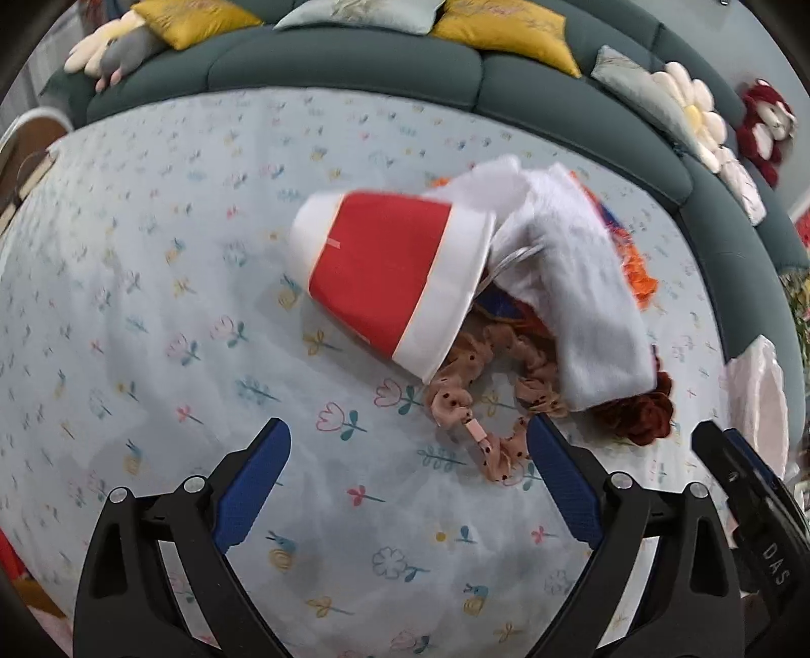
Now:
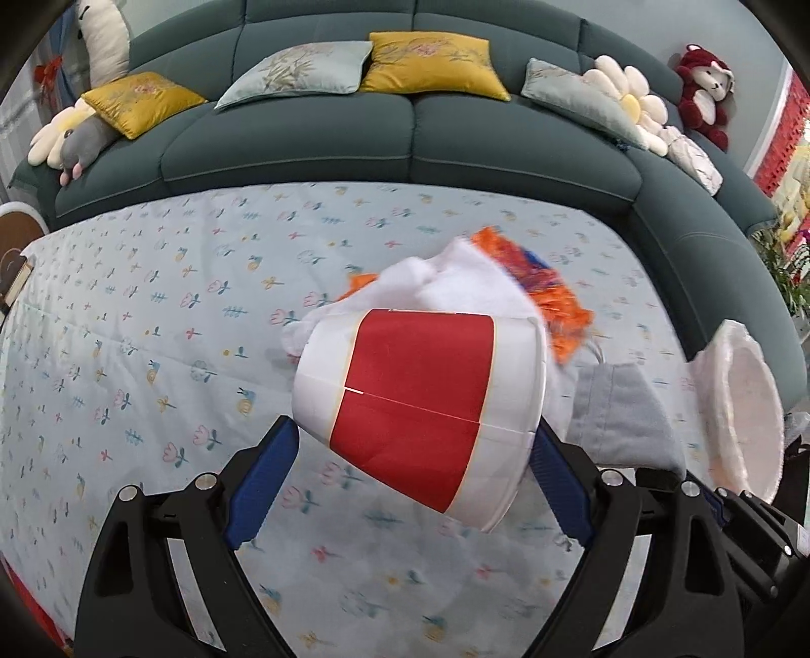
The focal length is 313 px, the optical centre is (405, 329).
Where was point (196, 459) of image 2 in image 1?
[210, 358]
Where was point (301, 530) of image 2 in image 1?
[338, 461]
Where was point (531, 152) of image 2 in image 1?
[594, 130]
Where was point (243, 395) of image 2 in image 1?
[287, 285]
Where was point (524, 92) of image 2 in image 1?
[594, 74]
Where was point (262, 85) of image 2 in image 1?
[330, 11]
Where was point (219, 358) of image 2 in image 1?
[264, 241]
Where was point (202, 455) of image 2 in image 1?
[220, 353]
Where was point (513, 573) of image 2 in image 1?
[564, 539]
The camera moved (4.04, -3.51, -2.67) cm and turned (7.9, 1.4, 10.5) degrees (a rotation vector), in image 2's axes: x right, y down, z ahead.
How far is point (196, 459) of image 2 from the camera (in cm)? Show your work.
Match in image 1: (210, 358)
Lens distortion: too large to triangulate
Estimated depth: about 16.2 cm
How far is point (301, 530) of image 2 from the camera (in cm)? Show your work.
Match in image 1: (338, 461)
Lens distortion: too large to triangulate
Estimated depth: about 15.0 cm
